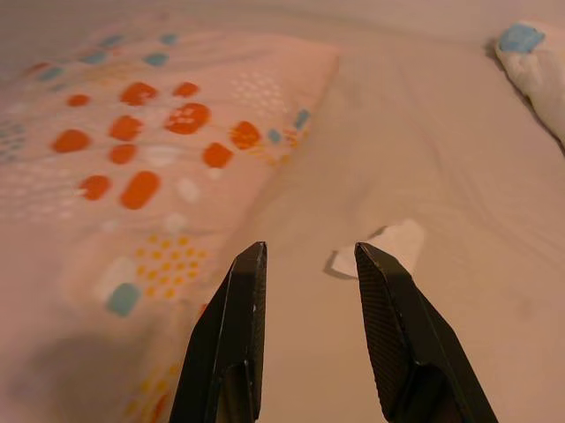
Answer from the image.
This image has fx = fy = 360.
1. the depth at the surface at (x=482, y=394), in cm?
Close to 6.5 centimeters.
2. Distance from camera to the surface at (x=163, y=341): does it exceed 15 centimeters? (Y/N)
Y
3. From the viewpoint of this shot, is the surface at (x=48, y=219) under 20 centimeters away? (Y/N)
N
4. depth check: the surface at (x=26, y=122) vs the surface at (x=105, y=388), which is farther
Probably the surface at (x=26, y=122).
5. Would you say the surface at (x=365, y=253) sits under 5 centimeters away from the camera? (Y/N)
N
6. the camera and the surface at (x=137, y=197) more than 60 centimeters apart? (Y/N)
N
